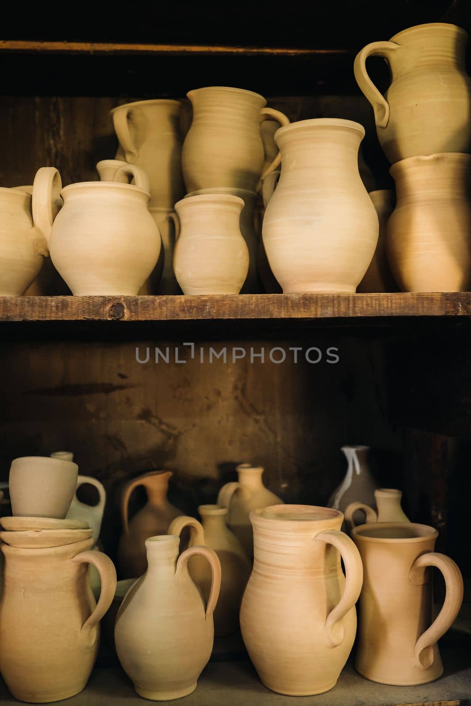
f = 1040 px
Question: Give the depth of the beige clay pot @ (402, 603) relative to the camera. Use a full sentence.
Answer: From where the picture was taken, the beige clay pot @ (402, 603) is about 1.28 m away.

Question: How far into the scene is the jug handle @ (447, 606), counting from the camera? Use a full sentence.
Answer: The distance from the camera to the jug handle @ (447, 606) is 1.24 m.

Question: What's the z-distance of the unglazed clay jug @ (301, 598) from the camera? Use a full sentence.
Answer: The camera sees the unglazed clay jug @ (301, 598) at a depth of 1.25 m.

Question: quick q: the curved handle @ (349, 582) farther from cam than the spot at (131, 54)?
Answer: No

Question: How far off is the spot at (315, 601) from whoever took this picture? Use a full sentence.
Answer: The camera depth at the spot at (315, 601) is 1.25 m.

Question: Tell me how far into the scene the spot at (148, 231) sits, measured from the camera. Use a full sentence.
Answer: The camera is separated from the spot at (148, 231) by 1.28 m.

Question: Distance of the spot at (199, 211) from the lens? Use a full sentence.
Answer: From where the picture was taken, the spot at (199, 211) is about 1.30 m away.

